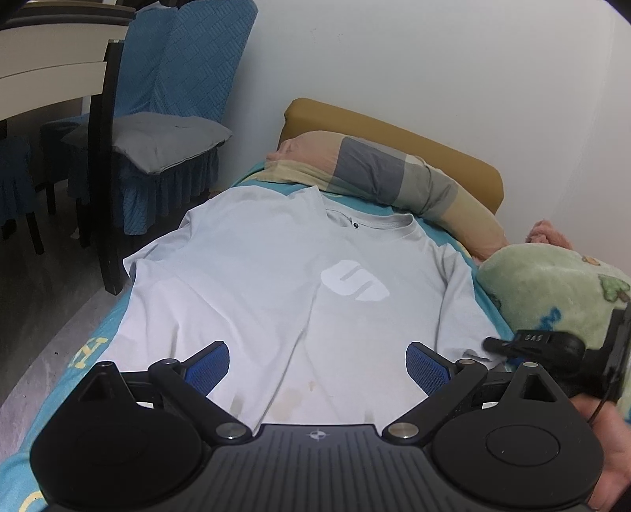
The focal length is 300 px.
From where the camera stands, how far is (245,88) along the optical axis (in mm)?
950

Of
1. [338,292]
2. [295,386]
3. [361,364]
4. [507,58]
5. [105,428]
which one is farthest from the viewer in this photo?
[507,58]

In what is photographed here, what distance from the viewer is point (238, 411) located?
0.202 meters

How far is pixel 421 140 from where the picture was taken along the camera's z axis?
2.974ft

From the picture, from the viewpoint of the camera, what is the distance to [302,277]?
0.363 meters

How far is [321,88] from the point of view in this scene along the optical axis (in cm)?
92.4

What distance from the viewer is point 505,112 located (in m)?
0.839

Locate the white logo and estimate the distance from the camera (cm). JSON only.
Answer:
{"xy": [355, 281], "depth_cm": 38.3}

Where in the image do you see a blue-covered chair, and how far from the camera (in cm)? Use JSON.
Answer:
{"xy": [191, 69], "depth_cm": 75.7}

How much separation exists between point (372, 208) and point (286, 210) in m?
0.250

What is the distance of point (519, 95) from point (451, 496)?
130.6cm

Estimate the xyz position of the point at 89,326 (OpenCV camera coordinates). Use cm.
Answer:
(-62.2, 14.0, 61.0)

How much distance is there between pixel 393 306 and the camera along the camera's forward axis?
35.7 cm

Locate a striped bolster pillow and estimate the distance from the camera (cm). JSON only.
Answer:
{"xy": [394, 177], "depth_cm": 65.2}

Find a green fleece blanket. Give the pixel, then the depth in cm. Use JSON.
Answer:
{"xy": [552, 292], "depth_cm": 36.0}

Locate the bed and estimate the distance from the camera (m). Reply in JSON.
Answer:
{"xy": [99, 335], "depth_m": 0.233}

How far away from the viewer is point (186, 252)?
1.132 feet

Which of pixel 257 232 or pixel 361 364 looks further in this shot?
pixel 257 232

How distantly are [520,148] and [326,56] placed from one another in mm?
839

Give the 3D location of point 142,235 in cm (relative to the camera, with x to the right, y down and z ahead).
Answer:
(-52.7, -11.9, 76.3)

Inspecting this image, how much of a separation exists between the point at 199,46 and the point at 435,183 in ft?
2.936

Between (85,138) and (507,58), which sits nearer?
(85,138)
